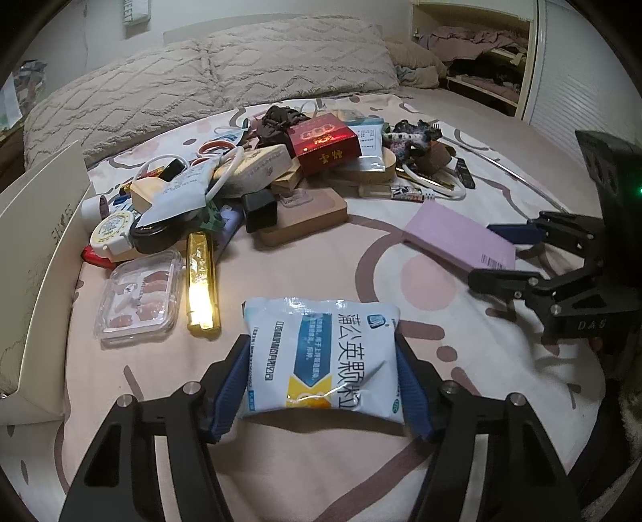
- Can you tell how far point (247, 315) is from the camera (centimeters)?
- roughly 12.1 centimeters
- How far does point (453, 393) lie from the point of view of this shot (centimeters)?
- roughly 6.7 centimeters
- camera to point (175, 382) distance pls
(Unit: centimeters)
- roughly 11.0 centimeters
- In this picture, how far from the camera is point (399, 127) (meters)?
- roughly 0.278 meters
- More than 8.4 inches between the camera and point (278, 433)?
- no
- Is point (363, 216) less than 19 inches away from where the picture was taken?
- yes
